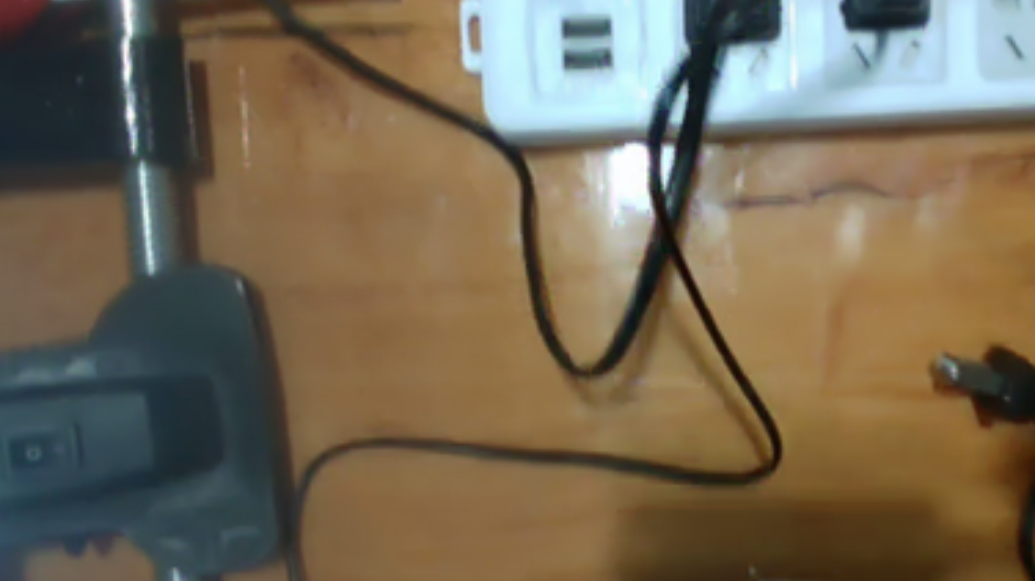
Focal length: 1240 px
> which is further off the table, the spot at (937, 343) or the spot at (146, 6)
The spot at (146, 6)
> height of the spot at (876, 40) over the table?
Roughly 0.030 m
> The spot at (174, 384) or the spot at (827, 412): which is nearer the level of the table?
The spot at (827, 412)
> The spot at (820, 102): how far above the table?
Roughly 0.027 m
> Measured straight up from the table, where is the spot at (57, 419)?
Roughly 0.047 m
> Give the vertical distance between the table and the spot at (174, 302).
Roughly 0.029 m
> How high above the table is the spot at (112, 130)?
Roughly 0.030 m
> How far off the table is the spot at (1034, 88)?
Roughly 0.030 m
